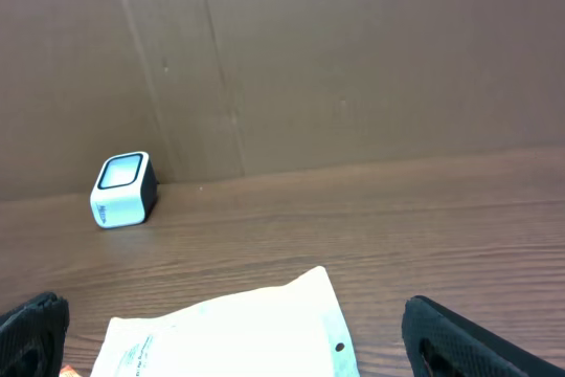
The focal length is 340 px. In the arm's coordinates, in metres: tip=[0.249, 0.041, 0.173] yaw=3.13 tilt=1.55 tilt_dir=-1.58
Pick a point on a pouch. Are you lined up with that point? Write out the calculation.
Pouch: at (235, 330)
Spot straight below the gripper: below the image
Error right in the image: about -0.038 m
Error up in the image: about 0.135 m
Image right, in the arm's axes = (cos(yaw), sin(yaw)) = (cos(3.13), sin(3.13)) = (-1.000, 0.012)
Image up, in the arm's axes = (-sin(yaw), cos(yaw)) = (-0.012, -1.000)
Move = error right * image right + error up * image up = -0.038 * (-1.000, 0.012) + 0.135 * (-0.012, -1.000) = (0.036, -0.135) m
Goal = tip + move = (0.249, 0.041) + (0.036, -0.135) = (0.285, -0.094) m
Distance to move = sqrt(0.036^2 + (-0.135)^2) = 0.140 m
Lined up (within 0.02 m)? 0.140 >= 0.02, so no
